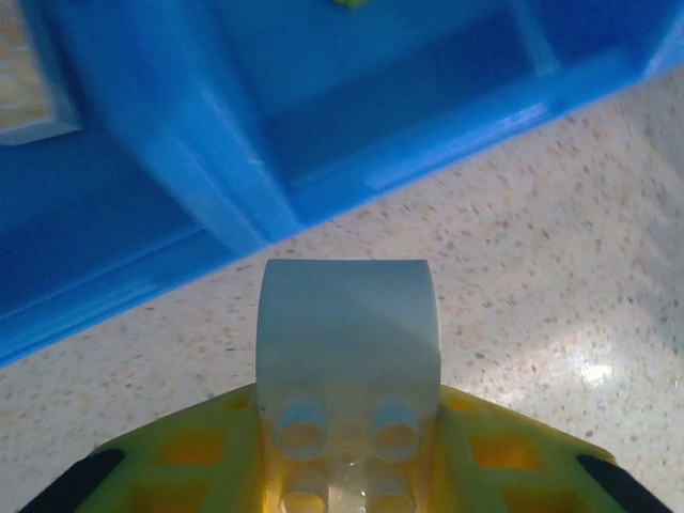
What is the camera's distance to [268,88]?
18.8 cm

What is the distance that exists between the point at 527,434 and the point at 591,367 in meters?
0.178

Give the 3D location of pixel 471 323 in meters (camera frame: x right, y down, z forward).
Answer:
(0.065, 0.034, 0.208)

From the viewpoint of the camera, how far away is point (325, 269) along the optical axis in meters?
0.081

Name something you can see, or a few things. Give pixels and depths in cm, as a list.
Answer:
- white lego (347,342): 7.3 cm

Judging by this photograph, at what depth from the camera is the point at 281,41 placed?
7.36 inches

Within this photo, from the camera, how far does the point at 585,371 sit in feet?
0.698

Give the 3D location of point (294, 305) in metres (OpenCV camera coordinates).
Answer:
(-0.009, 0.009, 0.076)

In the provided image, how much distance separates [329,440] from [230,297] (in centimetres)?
13.8

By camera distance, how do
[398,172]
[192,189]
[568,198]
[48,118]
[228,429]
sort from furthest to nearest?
[568,198] > [48,118] > [398,172] > [192,189] > [228,429]

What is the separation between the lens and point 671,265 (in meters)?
0.208

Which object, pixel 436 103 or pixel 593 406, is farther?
pixel 593 406

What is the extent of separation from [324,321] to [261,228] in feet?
0.223

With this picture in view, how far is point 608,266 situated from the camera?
0.680ft

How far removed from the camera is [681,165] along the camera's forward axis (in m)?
0.203

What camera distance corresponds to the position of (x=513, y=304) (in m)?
0.208

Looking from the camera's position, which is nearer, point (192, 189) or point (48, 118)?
point (192, 189)
